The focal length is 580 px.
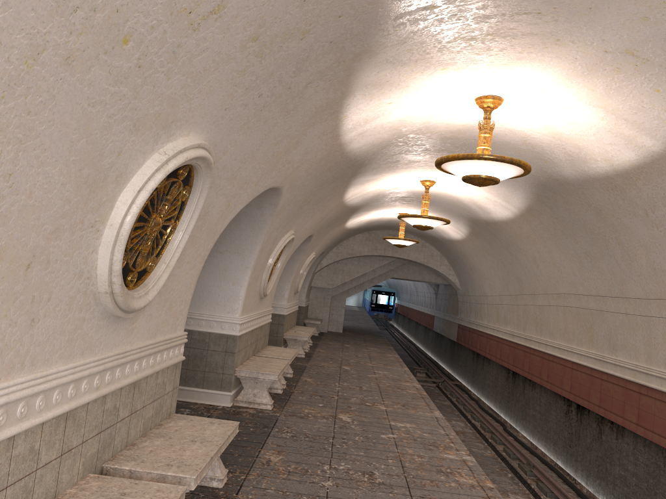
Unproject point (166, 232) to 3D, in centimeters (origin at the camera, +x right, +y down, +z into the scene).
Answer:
(-115, -11, 398)

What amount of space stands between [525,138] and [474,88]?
167 centimetres

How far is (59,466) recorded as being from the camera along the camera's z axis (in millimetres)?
3115

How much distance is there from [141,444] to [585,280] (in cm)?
778

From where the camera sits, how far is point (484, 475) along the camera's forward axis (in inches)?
242

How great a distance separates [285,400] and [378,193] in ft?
16.8

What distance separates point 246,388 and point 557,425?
6348 millimetres

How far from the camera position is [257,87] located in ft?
12.5

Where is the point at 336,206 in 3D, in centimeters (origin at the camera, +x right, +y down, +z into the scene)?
(7, -85, 1148)

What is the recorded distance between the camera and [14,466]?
267cm

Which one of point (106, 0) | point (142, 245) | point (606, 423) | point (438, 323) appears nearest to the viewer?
point (106, 0)

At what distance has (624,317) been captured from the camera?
27.7 feet

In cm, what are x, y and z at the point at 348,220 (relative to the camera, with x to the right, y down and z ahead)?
(42, -76, 1506)

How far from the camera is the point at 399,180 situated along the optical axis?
10999 mm

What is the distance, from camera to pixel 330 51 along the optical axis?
13.4 ft

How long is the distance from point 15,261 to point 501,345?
14.2 m

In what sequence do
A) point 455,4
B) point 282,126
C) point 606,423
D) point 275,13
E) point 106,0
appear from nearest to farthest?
point 106,0 → point 275,13 → point 455,4 → point 282,126 → point 606,423

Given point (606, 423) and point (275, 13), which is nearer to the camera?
point (275, 13)

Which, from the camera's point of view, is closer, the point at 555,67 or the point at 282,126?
the point at 282,126

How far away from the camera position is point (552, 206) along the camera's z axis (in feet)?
29.6

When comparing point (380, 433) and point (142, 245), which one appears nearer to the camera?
point (142, 245)

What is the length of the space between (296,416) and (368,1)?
18.7 ft

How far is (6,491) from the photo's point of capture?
2622 mm
